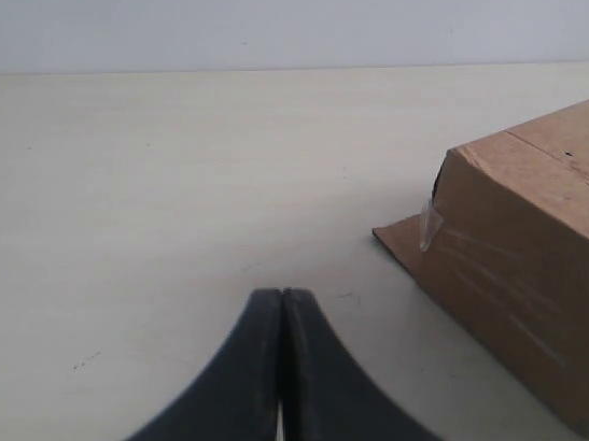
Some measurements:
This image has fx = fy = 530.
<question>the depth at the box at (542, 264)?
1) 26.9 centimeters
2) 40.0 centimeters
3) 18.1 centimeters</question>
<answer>1</answer>
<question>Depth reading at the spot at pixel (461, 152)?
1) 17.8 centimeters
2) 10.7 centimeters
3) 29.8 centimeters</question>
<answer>3</answer>
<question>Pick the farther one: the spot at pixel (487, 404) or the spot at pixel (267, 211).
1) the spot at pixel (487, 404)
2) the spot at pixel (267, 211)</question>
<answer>2</answer>
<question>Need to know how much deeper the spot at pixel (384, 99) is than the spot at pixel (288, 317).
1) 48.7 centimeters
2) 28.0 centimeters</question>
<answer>1</answer>
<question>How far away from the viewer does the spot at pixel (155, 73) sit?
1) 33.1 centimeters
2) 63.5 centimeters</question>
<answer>2</answer>
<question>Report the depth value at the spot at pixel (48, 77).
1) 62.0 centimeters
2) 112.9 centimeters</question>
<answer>1</answer>
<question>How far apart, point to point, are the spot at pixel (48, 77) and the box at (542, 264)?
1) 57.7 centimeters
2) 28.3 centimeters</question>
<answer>1</answer>
